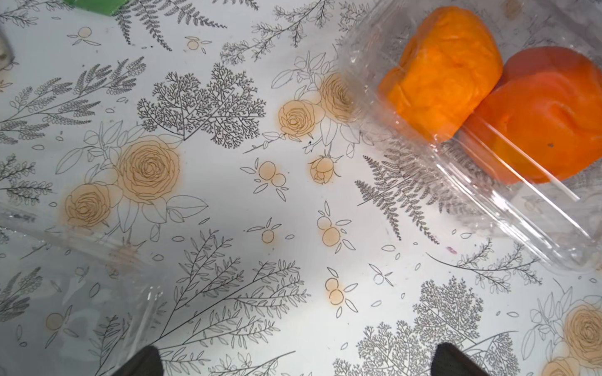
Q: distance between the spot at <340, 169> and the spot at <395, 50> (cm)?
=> Around 10.5 cm.
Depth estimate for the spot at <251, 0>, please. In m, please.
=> Around 0.219 m.
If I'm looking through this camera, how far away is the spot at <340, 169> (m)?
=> Around 0.202 m.
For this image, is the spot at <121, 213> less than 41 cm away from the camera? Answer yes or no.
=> Yes.
